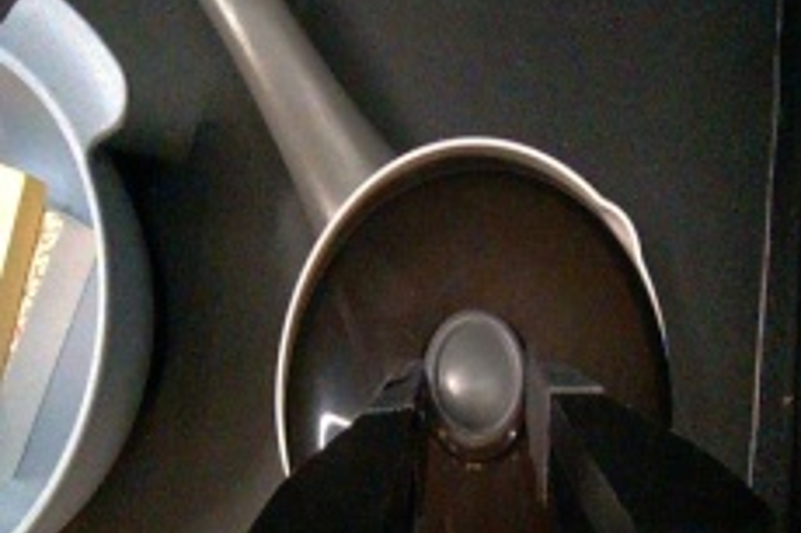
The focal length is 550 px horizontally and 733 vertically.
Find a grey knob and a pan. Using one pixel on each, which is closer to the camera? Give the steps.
Grey knob: at (475, 377), depth ~ 13.0 cm
Pan: at (262, 57), depth ~ 18.8 cm
Comparison: 13.0 < 18.8
Closer to the camera: grey knob
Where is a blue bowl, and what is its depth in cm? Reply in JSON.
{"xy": [123, 283], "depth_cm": 17.9}
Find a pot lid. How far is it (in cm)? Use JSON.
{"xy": [377, 294], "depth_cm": 14.7}
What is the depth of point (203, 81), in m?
0.23
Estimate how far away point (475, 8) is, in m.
0.22
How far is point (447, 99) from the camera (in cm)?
22.2
